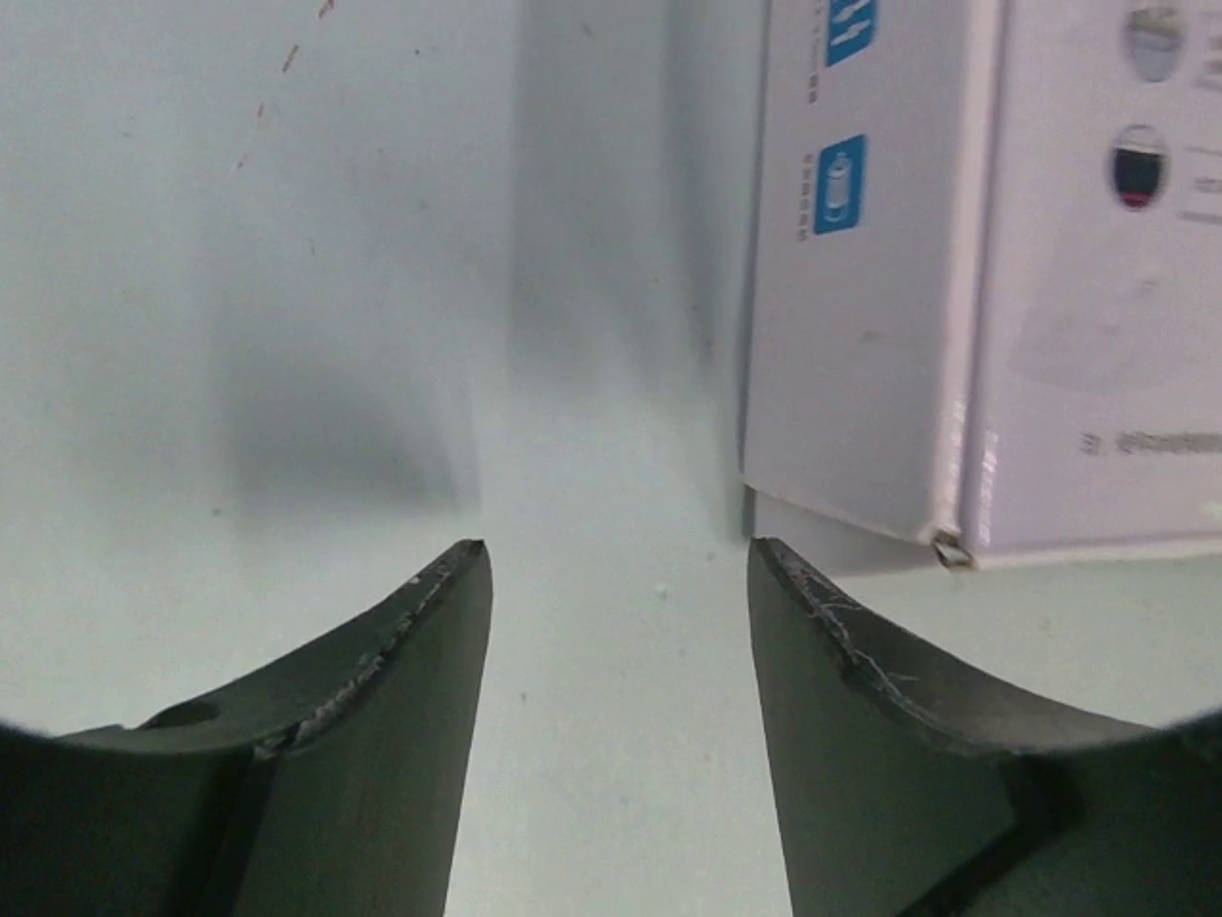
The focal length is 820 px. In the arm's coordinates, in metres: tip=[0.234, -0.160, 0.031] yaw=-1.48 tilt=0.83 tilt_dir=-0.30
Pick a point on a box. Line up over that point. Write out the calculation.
Box: pixel (1087, 363)
Where the gripper would land: (575, 539)
Error right in the picture: about 0.065 m
Error up in the picture: about 0.035 m
Picture right, in the arm's axes = (cos(yaw), sin(yaw)) = (cos(-1.48), sin(-1.48)) = (0.091, -0.996)
Picture up, in the arm's axes = (-sin(yaw), cos(yaw)) = (0.996, 0.091)
Move = error right * picture right + error up * picture up = 0.065 * (0.091, -0.996) + 0.035 * (0.996, 0.091) = (0.041, -0.062) m
New position = tip + move = (0.234, -0.160) + (0.041, -0.062) = (0.275, -0.222) m
Length of the move = sqrt(0.041^2 + (-0.062)^2) = 0.074 m
Lined up to begin with (within 0.02 m)? 0.074 >= 0.02, so no
